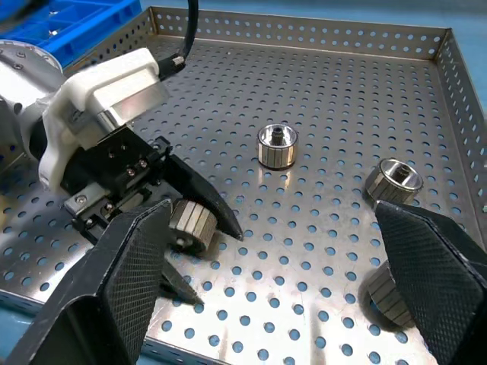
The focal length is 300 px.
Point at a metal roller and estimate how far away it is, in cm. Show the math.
Pixel: (276, 138)
Edge pixels: (258, 146), (297, 146)
Size in the image = 297 − 258 = 39 px
Physical size ≈ 3.3 cm
Distance from the camera = focal length × physical size / size in the image = 300 × 3.3 / 39 = 25.4 cm
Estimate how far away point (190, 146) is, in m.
0.288
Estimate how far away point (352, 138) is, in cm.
28.8
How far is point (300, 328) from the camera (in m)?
0.177
